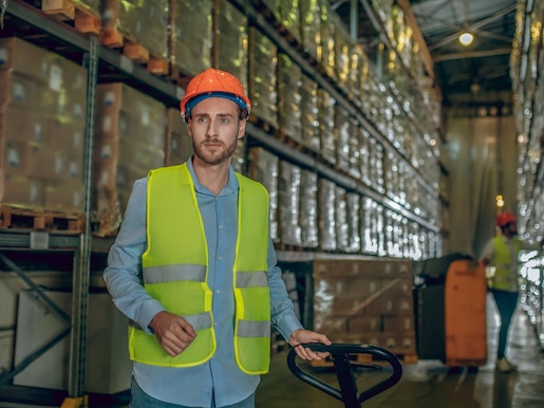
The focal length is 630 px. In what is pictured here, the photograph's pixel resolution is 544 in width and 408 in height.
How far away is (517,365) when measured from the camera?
7076 mm

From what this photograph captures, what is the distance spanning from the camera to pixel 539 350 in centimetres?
840

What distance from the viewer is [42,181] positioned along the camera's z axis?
3862 millimetres

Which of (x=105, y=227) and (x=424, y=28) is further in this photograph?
(x=424, y=28)

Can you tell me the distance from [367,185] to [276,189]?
4.35 metres

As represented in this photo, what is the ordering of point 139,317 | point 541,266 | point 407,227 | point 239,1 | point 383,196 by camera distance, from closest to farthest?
point 139,317 < point 239,1 < point 541,266 < point 383,196 < point 407,227

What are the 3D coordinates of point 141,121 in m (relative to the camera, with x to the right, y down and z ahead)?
(-0.99, -0.63, 4.80)

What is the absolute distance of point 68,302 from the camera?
5080 mm

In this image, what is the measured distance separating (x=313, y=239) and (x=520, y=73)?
744 cm

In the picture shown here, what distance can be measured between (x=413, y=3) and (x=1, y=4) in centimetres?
1586

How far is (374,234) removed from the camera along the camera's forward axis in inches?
462

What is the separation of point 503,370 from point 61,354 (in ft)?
14.4

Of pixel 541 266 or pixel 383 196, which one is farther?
pixel 383 196

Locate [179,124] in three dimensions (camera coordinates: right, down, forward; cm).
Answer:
(-78, -67, 532)

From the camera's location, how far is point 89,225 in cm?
413

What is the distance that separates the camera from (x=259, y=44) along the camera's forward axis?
22.3ft

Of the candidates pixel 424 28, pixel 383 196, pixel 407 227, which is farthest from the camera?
pixel 424 28

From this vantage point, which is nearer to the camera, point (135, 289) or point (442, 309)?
point (135, 289)

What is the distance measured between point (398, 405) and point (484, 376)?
175cm

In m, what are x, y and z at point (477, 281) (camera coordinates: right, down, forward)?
(2.16, 0.81, 6.60)

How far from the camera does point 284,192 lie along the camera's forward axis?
725cm

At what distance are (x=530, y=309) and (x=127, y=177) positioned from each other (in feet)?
33.1

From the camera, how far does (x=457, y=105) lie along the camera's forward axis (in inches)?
1008
